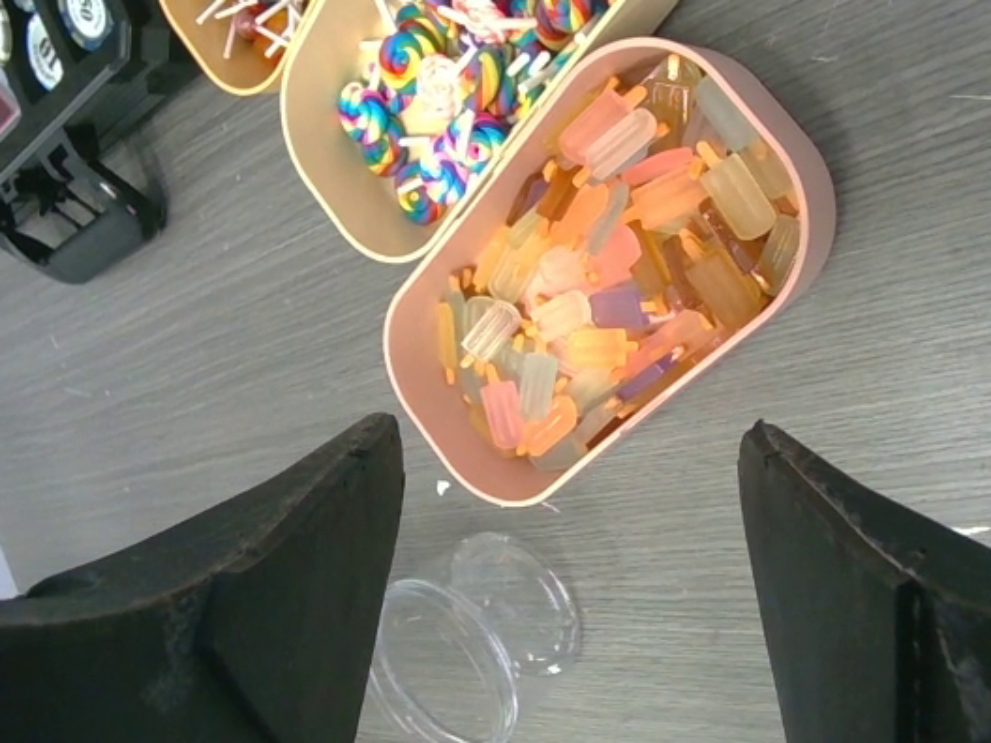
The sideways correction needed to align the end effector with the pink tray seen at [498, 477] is 33 millimetres to the left.
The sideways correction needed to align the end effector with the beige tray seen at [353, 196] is 96 millimetres to the left.
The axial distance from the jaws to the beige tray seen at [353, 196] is 187 millimetres.
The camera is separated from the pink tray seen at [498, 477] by 337 millimetres.
